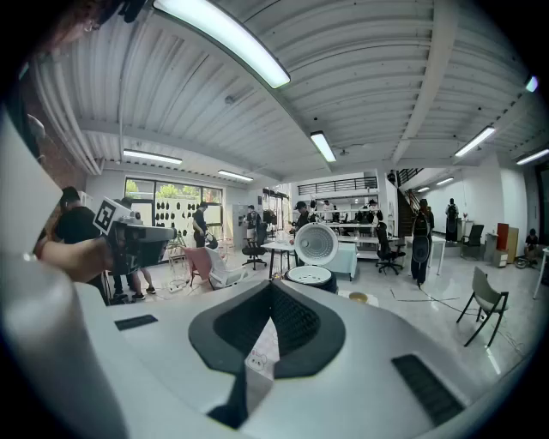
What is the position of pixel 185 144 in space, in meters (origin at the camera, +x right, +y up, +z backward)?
(-1.694, 1.418, -1.959)

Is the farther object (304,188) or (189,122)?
(304,188)

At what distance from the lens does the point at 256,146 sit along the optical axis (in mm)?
2471

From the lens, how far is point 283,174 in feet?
13.77

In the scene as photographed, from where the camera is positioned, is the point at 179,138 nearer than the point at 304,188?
Yes

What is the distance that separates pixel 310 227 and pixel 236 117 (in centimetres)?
192.9

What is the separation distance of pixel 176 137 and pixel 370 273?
179.63 inches

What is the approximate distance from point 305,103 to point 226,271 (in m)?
2.52

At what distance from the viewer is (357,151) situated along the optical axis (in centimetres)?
246.7

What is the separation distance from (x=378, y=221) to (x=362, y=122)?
205.9cm

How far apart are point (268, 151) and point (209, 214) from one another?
3.25 meters

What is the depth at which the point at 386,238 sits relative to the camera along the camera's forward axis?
2.10m

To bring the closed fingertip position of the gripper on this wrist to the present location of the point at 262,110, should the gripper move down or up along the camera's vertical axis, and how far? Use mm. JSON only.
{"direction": "up", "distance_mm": 1566}

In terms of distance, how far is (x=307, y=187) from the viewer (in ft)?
16.84

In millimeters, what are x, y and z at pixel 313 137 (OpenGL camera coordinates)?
(568, 1204, -1678)

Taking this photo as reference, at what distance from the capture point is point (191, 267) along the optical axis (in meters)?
1.98

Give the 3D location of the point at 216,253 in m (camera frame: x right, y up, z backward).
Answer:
(-0.824, -0.485, -1.699)

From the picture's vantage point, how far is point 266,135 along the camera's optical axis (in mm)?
2119

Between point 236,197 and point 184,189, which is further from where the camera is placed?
point 236,197

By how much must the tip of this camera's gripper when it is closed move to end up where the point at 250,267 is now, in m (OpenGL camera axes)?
(-0.587, -1.154, -2.932)

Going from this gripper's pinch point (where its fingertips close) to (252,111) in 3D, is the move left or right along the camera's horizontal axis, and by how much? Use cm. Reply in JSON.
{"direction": "left", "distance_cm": 30.5}

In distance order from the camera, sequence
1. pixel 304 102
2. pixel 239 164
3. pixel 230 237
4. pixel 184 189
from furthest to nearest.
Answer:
pixel 230 237
pixel 184 189
pixel 239 164
pixel 304 102

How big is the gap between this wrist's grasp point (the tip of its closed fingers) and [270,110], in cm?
208.6

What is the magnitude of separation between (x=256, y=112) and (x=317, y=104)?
862 mm

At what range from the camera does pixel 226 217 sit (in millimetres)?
4819

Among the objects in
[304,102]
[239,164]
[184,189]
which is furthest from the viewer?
[184,189]

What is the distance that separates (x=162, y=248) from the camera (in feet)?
0.82
